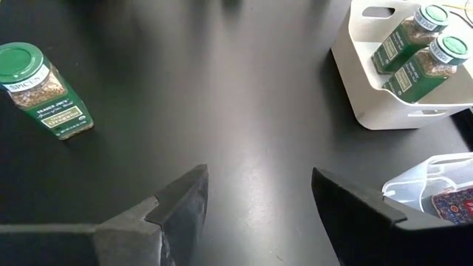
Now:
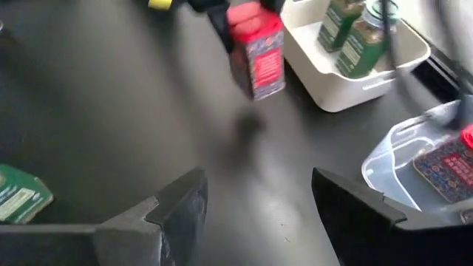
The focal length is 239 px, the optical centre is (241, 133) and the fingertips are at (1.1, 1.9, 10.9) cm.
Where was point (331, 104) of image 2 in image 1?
[370, 121]
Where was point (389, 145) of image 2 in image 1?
[422, 173]
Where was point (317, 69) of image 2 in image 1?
[369, 84]
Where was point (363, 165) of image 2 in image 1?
[384, 185]
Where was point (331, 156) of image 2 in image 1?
[351, 170]
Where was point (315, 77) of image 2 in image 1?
[364, 90]
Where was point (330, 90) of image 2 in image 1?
[376, 106]
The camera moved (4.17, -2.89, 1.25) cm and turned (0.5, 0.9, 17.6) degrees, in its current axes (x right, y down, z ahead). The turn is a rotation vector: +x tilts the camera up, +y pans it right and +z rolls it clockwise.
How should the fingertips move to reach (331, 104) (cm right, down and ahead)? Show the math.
In image 1: (370, 121)
Lens distortion: small
Without the rotation = (370, 121) rotated by (-0.5, -0.9, -17.6) degrees = (356, 86)
Shift in x = 356 − 331 = 25 px
Pixels from centre = 356 − 241 = 115 px
Depth = (focal length × move right − pixels from centre × move ahead) / shift = (239 × 4.17 − 115 × 1.25) / 25 = (996.63 − 143.75) / 25 = 852.88 / 25 = 34.1 cm
Right of the camera = (x − centre x) × depth / focal length = (331 − 241) × 34.1 / 239 = 12.8 cm
Down from the camera = (y − centre y) × depth / focal length = (104 − 133) × 34.1 / 239 = -4.1 cm
From the fingertips = (right, down, depth) − fingertips = (12.8, -4.1, 34.1) − (1.1, 1.9, 10.9) = (11.7, -6.0, 23.2) cm
Between the fingers? no
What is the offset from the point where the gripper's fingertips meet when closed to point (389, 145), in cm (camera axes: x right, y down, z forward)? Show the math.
In image 1: (422, 173)
Lens distortion: small
Without the rotation = (422, 173) rotated by (-0.5, -0.9, -17.6) degrees = (420, 119)
Shift in x = 420 − 389 = 31 px
Pixels from centre = 420 − 241 = 179 px
Depth = (focal length × move right − pixels from centre × move ahead) / shift = (239 × 4.17 − 179 × 1.25) / 31 = (996.63 − 223.75) / 31 = 772.88 / 31 = 24.9 cm
Right of the camera = (x − centre x) × depth / focal length = (389 − 241) × 24.9 / 239 = 15.4 cm
Down from the camera = (y − centre y) × depth / focal length = (145 − 133) × 24.9 / 239 = 1.3 cm
From the fingertips = (right, down, depth) − fingertips = (15.4, 1.3, 24.9) − (1.1, 1.9, 10.9) = (14.3, -0.6, 14.0) cm
Between the fingers? no
